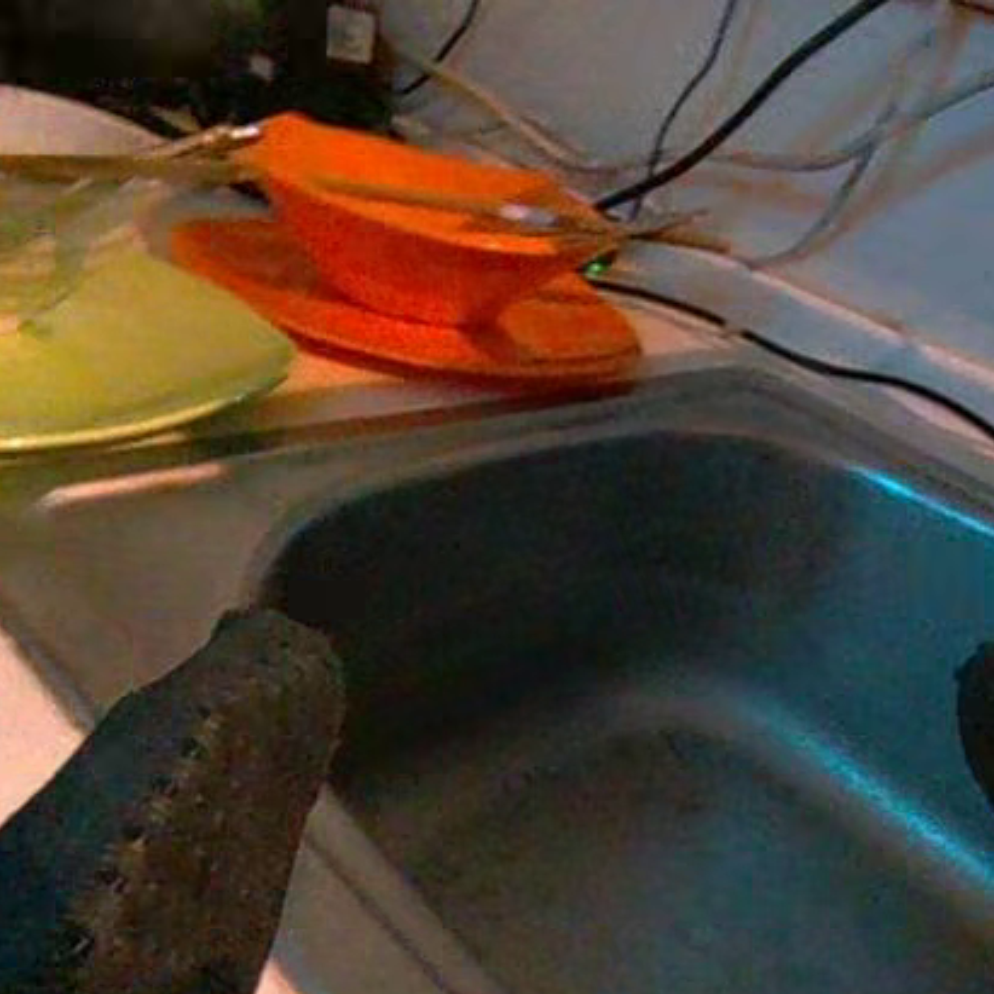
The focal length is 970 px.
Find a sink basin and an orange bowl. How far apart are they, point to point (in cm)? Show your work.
Sink basin: at (659, 881), depth ≈ 42.5 cm
Orange bowl: at (417, 264), depth ≈ 41.2 cm
Offset in the image plane ≈ 28.6 cm
Depth offset = 42.5 - 41.2 = 1.3 cm
Distance = √(offset in the image plane² + depth offset²) = √(28.6² + 1.3²) = 28.6 cm
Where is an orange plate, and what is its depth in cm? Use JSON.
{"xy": [562, 332], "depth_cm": 47.3}
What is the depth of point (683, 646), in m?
0.50
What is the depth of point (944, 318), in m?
0.52
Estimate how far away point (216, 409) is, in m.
0.30
